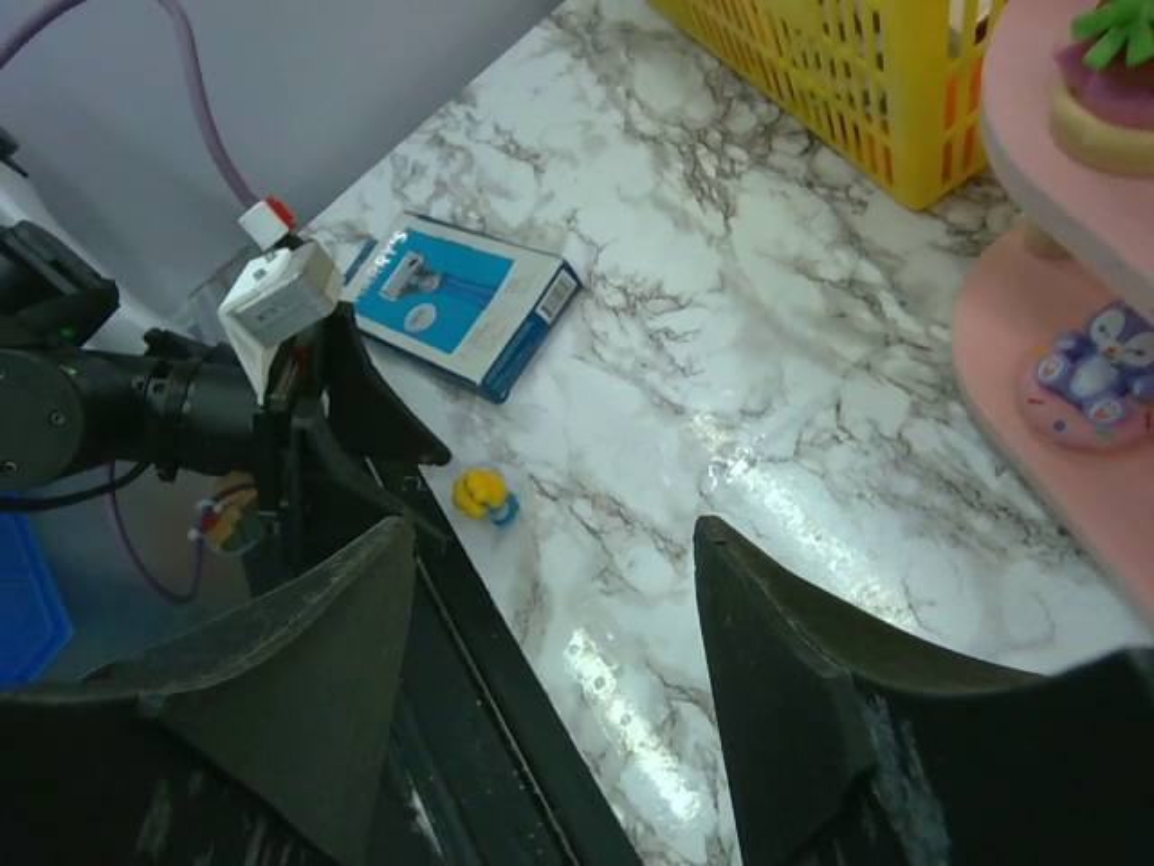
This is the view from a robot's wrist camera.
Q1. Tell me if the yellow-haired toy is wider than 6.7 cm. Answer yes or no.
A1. No

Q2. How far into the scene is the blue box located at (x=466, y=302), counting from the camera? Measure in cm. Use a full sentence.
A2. By my estimate, the blue box located at (x=466, y=302) is 54.4 cm from the camera.

